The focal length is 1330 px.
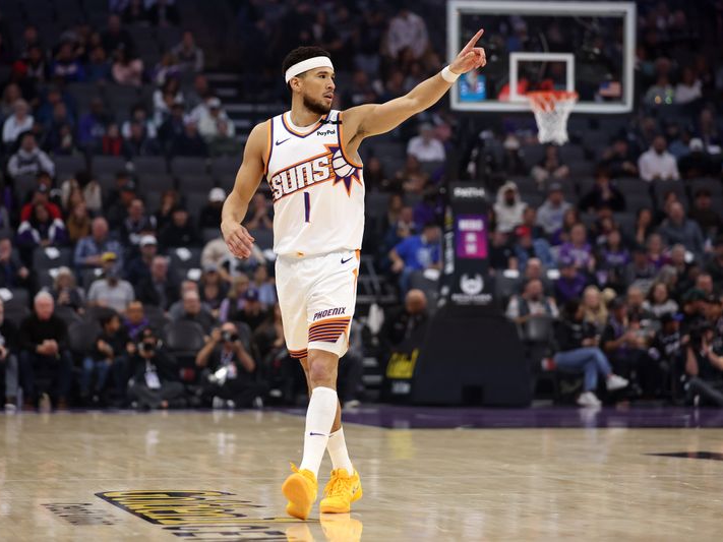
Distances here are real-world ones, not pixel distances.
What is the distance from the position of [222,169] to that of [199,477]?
13.2 metres

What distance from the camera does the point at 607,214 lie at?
20277 millimetres

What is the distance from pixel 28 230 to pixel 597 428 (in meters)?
9.16

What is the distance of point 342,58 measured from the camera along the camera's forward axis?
24.8 metres

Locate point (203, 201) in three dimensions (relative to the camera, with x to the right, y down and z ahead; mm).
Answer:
(-2340, -1027, 19753)

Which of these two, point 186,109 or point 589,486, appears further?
point 186,109

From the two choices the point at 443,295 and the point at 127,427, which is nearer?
the point at 127,427

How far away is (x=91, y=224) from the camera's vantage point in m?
19.0

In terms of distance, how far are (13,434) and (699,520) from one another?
284 inches

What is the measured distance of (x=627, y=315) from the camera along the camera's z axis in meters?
18.3

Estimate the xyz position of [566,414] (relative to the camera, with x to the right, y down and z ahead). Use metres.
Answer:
(2.35, 1.64, 15.22)

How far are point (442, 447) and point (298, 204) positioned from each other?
425 cm

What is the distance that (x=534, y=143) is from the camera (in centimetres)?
2289

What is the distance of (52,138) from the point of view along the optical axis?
67.8 ft

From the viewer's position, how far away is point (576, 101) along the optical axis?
16481 mm

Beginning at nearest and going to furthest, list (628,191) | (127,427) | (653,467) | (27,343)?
(653,467), (127,427), (27,343), (628,191)

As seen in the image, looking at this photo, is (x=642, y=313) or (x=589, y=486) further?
(x=642, y=313)

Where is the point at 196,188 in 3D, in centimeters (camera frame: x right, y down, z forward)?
(-250, -125, 2022)

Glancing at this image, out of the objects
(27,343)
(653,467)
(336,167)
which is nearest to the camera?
(336,167)

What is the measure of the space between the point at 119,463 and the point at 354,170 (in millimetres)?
3290

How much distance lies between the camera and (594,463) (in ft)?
30.4

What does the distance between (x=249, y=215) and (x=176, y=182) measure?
4.69 ft

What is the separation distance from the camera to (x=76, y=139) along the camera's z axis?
21.2m
